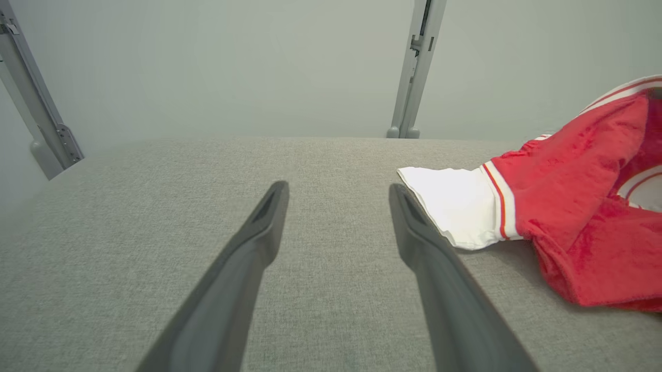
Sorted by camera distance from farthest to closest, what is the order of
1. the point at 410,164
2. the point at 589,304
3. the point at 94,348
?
the point at 410,164 → the point at 589,304 → the point at 94,348

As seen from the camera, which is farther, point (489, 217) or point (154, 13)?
point (154, 13)

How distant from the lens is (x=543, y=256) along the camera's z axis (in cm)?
18.7

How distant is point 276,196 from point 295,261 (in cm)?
12.6

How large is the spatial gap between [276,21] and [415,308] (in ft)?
2.206

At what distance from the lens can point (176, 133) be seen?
0.735m

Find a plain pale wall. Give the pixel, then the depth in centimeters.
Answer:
(258,62), 65.9 centimeters

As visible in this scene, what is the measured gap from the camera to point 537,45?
0.699m

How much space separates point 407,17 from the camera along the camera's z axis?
63.6cm

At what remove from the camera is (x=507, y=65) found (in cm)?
72.7

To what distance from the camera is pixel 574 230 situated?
192 mm

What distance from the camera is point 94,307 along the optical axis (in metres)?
0.166

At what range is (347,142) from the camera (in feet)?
1.339

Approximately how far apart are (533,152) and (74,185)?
549 millimetres

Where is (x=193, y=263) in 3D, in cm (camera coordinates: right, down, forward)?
(-10.8, 6.7, 19.7)

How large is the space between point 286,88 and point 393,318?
25.85 inches

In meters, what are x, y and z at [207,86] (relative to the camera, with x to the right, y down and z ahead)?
(-0.332, -0.250, 0.675)

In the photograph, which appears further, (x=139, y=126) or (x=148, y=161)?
(x=139, y=126)
